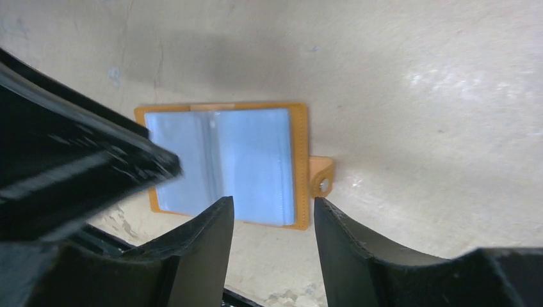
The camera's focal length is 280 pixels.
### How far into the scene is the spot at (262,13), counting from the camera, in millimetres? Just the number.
201

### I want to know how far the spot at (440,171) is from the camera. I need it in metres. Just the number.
0.189

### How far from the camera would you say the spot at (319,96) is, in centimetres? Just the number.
20.3

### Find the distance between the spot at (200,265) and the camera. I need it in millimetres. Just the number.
82

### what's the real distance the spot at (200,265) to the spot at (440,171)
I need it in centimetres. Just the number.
17.4

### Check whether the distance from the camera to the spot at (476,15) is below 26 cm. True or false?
True

